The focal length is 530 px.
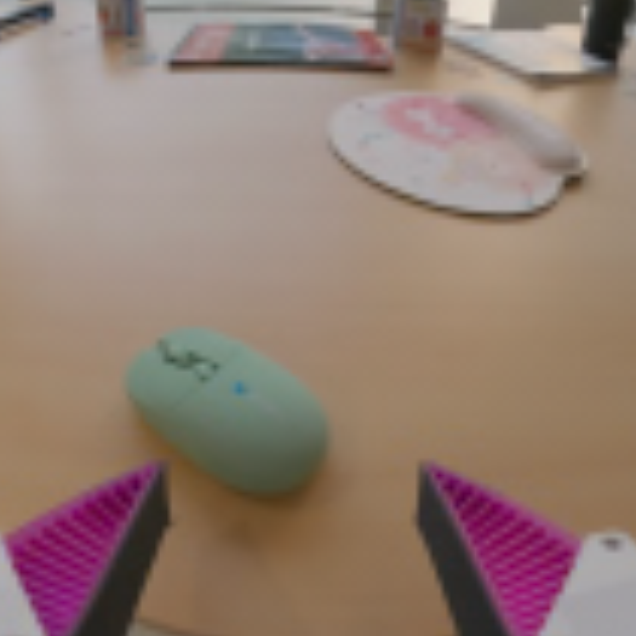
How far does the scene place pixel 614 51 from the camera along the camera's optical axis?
76.8 centimetres

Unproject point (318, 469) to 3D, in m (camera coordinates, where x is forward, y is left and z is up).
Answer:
(0.230, 0.000, -0.068)

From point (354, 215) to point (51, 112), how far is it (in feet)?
1.172

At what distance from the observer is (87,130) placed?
1.475 feet

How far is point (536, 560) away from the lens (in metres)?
0.101

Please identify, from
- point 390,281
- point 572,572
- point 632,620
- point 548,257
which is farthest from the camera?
point 548,257

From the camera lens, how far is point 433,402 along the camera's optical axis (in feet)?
0.852

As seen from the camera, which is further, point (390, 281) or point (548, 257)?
point (548, 257)

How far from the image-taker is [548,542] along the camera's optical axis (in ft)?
0.348

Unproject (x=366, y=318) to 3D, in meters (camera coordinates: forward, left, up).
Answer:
(0.299, -0.027, 0.000)

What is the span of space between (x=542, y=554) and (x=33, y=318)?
0.284 metres

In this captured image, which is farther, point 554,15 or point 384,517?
point 554,15

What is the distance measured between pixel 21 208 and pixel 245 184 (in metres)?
0.177

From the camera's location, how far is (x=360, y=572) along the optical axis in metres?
0.196

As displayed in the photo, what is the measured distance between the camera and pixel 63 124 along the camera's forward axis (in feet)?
1.505

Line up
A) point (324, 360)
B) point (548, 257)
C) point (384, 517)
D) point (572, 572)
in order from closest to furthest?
point (572, 572)
point (384, 517)
point (324, 360)
point (548, 257)

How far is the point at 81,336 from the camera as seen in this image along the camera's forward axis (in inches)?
10.76

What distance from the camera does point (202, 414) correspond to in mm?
214

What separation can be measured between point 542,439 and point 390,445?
0.260 feet

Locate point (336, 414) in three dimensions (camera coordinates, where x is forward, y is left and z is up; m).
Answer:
(0.252, -0.009, -0.047)

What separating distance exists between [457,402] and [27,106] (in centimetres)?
53.6

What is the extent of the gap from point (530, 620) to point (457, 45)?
2.611ft
